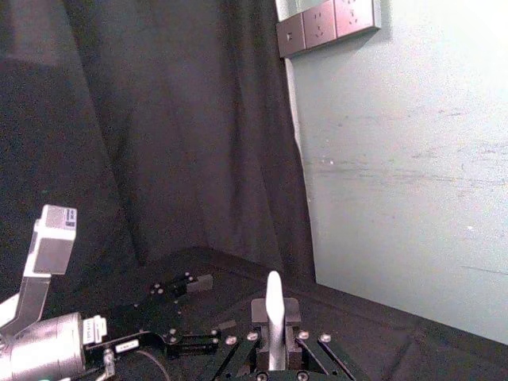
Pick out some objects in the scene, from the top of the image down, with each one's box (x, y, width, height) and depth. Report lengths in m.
- black curtain: [65, 0, 249, 279], 0.784 m
- black curtain: [0, 0, 137, 302], 0.638 m
- wall power socket: [335, 0, 46, 38], 0.670 m
- wall power socket: [302, 0, 35, 48], 0.724 m

